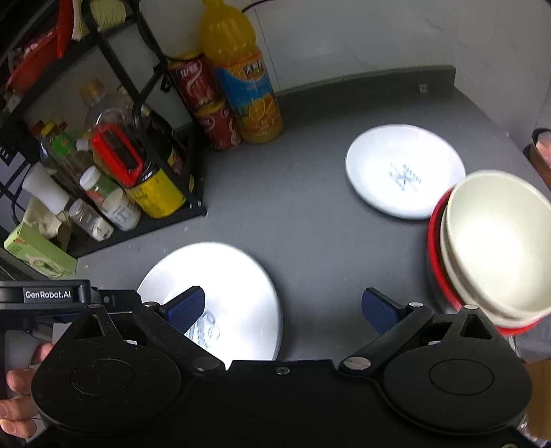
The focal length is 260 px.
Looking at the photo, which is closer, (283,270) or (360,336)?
(360,336)

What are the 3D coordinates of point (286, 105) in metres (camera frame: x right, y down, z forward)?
(0.005, -0.236, 0.459)

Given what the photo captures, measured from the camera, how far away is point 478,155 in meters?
0.321

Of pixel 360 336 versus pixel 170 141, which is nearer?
pixel 360 336

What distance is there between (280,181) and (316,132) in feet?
0.408

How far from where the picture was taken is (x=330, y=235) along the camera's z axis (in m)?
0.316

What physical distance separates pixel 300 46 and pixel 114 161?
0.358 meters

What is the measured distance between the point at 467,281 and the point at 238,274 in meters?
0.236

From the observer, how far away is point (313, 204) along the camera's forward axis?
0.347 metres

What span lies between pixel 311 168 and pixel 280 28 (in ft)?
0.843

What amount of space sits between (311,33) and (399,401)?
0.488m

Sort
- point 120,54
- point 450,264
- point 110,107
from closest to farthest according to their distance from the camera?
point 450,264, point 110,107, point 120,54

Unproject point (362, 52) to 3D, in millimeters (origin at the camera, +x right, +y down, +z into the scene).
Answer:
(150, -334, 387)

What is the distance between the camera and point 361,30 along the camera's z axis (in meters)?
0.348

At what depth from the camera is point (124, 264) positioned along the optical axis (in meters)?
0.374

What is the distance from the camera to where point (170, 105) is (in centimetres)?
40.8

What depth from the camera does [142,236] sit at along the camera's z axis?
397 millimetres

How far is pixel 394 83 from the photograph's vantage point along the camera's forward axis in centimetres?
43.1

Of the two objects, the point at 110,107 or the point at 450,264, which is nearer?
the point at 450,264

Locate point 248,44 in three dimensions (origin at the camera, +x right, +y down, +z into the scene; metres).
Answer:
(-0.051, -0.261, 0.293)

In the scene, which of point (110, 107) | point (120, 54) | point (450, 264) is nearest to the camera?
point (450, 264)

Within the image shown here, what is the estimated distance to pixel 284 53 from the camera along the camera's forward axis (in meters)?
0.380

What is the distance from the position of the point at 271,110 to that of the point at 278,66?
0.099 meters
